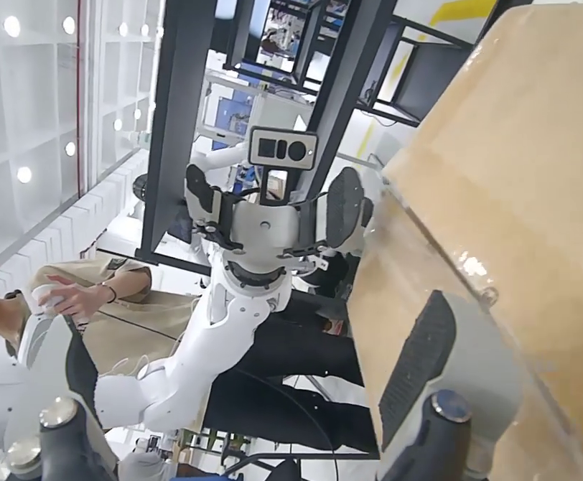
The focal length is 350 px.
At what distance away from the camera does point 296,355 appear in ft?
3.059

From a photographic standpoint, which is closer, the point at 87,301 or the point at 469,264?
the point at 469,264

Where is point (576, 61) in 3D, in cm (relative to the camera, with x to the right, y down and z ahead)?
(12.8, -8.0, 16.3)

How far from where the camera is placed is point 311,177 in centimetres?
70.7

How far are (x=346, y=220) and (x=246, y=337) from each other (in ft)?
0.872

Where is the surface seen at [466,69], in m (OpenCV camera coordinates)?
(0.117, -0.113, 0.247)

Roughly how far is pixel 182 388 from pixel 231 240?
328mm

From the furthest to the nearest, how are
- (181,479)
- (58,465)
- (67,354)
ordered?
(181,479) → (67,354) → (58,465)

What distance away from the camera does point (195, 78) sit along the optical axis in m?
0.795

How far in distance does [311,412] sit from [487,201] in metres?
0.857

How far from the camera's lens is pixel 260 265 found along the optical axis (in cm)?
33.2

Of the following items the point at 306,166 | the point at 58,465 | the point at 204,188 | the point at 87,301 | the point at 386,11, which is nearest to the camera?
the point at 58,465

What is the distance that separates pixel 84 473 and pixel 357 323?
0.265 metres

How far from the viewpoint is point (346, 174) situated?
0.264m

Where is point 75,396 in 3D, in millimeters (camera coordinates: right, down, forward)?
(-52, 38, 76)

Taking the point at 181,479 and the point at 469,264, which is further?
the point at 181,479

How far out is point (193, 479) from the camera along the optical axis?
1.239 metres

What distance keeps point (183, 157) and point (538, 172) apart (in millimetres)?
819

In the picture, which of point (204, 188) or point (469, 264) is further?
point (204, 188)

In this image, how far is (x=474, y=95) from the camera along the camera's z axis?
9.14 inches

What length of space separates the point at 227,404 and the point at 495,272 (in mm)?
798

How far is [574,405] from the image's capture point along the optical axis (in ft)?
0.390

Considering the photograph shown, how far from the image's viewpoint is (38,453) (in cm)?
6.2
